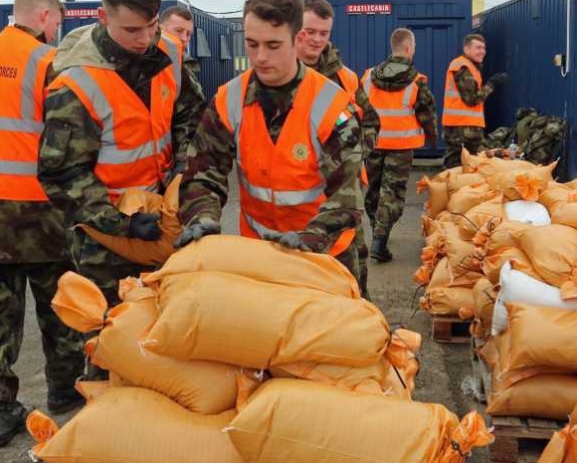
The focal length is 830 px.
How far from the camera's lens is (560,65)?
9156mm

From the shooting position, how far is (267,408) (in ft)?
7.46

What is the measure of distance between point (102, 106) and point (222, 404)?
1.29 metres

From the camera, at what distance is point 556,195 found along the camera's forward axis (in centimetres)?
459

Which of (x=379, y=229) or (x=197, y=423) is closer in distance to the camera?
(x=197, y=423)

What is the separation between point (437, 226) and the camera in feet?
18.7

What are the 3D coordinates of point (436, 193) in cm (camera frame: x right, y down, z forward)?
(121, -31, 679)

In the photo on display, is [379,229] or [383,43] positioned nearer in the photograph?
[379,229]

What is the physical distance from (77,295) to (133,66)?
3.52 ft

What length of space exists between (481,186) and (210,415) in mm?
3968

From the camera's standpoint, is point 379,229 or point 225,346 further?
point 379,229

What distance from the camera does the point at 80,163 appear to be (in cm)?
312

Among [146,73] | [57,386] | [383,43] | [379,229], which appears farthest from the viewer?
[383,43]

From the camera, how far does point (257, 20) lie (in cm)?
271

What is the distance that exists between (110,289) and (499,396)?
5.43 feet

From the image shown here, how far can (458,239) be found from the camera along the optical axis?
17.1ft

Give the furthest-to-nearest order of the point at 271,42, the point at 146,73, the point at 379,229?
the point at 379,229 → the point at 146,73 → the point at 271,42

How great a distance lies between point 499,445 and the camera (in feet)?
11.1

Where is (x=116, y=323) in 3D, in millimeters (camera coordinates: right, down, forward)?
(-529, 282, 2573)

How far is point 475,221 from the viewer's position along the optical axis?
510cm

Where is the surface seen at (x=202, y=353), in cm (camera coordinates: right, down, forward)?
(-25, 36, 243)

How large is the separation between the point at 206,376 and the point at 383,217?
5.00m

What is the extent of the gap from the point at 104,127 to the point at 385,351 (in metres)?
1.41
